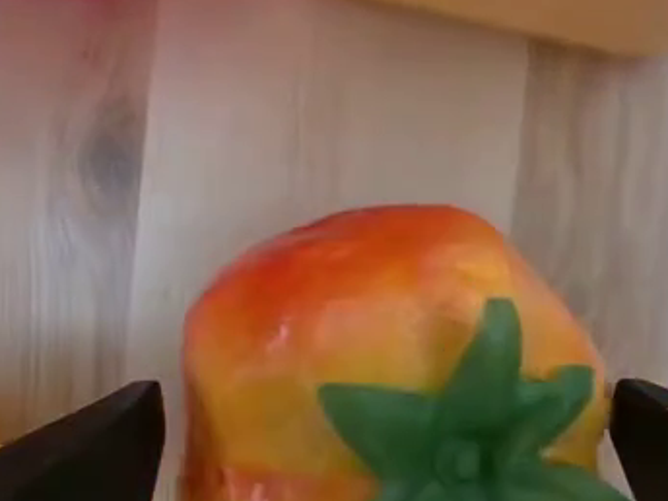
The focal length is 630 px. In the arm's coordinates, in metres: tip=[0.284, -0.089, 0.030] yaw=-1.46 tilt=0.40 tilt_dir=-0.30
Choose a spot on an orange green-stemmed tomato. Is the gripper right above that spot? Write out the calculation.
Orange green-stemmed tomato: at (381, 414)
Where the gripper would land: (388, 413)
Gap right in the image ≈ -0.007 m
Gap up in the image ≈ 0.004 m
Image right, in the arm's axes = (cos(yaw), sin(yaw)) = (cos(-1.46), sin(-1.46)) = (0.111, -0.994)
Image up, in the arm's axes = (-sin(yaw), cos(yaw)) = (0.994, 0.111)
Move = gap right · image right + gap up · image up = -0.007 · (0.111, -0.994) + 0.004 · (0.994, 0.111) = (0.003, 0.007) m
New position = tip + move = (0.284, -0.089) + (0.003, 0.007) = (0.287, -0.082) m
Length of the move = √(0.003² + 0.007²) = 0.008 m
Lined up (within 0.02 m)? 0.008 < 0.02, so yes
